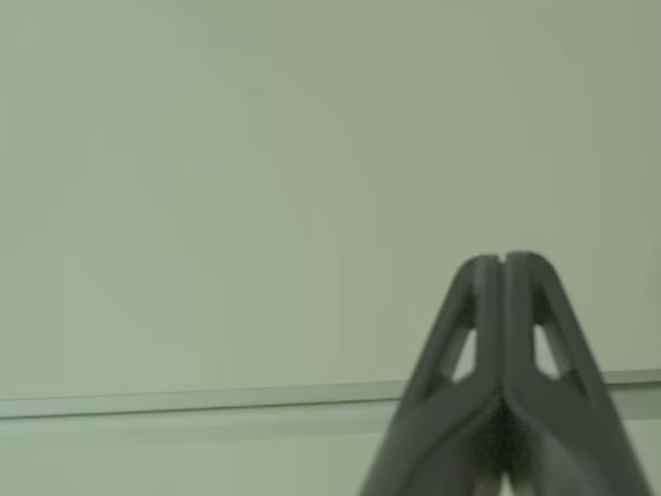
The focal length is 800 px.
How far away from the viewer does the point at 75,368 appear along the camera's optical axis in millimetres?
779

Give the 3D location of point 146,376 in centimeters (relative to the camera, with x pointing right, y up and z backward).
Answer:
(-16.1, -11.6, -77.4)

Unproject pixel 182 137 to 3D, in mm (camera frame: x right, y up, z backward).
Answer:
(-110, 84, -642)

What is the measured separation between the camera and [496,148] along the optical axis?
1.993 ft

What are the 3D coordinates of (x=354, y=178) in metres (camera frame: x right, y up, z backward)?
(0.021, 0.055, -0.643)

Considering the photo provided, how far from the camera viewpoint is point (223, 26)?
0.59 m

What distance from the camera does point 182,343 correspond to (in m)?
0.75

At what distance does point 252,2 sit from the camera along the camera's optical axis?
1.899 feet

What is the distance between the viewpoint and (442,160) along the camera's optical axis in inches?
24.38

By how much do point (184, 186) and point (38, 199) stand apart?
119 mm

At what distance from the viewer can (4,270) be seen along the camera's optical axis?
732mm

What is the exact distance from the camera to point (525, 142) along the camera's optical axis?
600mm

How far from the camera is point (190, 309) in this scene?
732 mm
